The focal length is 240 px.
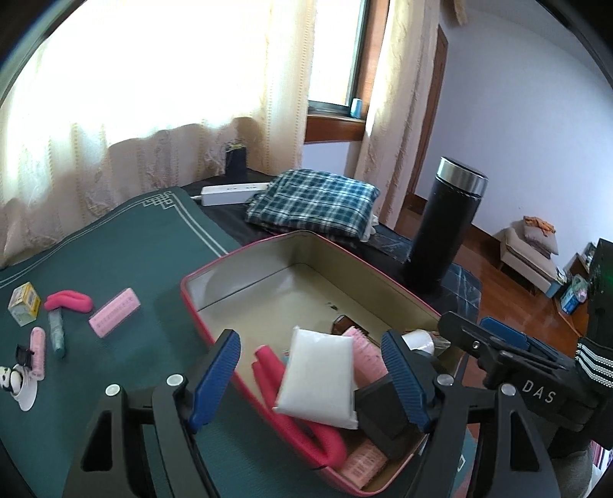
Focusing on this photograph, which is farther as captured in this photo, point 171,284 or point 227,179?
point 227,179

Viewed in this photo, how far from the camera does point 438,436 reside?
46 millimetres

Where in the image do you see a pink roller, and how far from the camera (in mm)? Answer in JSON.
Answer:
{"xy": [114, 312], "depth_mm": 200}

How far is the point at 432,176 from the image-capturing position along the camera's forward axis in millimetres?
2192

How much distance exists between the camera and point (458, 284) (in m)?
0.345

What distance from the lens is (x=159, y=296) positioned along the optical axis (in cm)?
25.7

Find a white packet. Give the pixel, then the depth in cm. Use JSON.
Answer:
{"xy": [320, 379], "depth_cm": 15.6}

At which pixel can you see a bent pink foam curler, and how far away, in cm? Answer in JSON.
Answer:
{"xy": [295, 435], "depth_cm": 12.2}

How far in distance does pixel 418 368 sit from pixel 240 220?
0.394m

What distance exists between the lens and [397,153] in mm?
1134

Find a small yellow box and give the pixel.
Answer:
[25, 308]

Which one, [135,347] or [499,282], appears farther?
[499,282]

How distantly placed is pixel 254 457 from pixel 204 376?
13.6 centimetres

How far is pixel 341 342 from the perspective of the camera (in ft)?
0.602

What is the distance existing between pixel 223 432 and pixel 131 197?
1.774 ft

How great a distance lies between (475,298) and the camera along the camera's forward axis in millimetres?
327

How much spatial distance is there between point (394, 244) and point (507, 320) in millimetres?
1700

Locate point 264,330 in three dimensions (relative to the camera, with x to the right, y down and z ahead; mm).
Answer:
(-49, 65, 245)

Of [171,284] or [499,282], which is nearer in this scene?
[171,284]

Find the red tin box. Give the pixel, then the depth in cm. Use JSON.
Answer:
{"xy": [215, 268], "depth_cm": 23.3}

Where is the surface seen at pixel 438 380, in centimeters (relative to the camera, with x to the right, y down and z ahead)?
(4.6, 4.0, 6.8)

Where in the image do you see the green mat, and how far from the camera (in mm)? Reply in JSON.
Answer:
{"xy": [127, 245], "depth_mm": 318}

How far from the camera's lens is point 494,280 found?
1.683 meters
